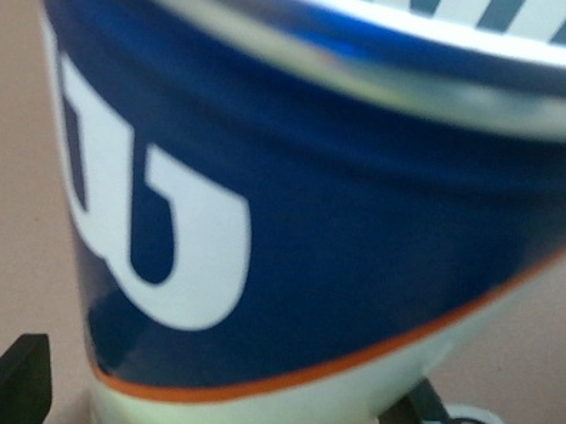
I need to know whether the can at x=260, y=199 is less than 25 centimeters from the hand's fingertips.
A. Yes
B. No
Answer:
A
